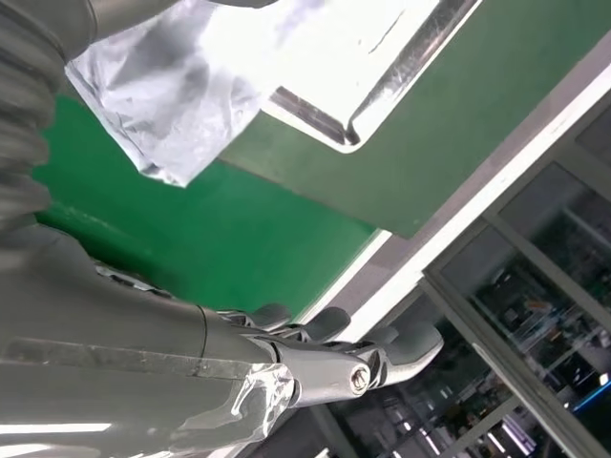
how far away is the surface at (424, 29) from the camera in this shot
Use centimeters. 29 centimeters
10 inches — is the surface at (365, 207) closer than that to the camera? No
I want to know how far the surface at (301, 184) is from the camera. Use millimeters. 469 millimeters
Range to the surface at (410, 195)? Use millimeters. 610 millimeters
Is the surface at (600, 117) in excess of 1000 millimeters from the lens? Yes
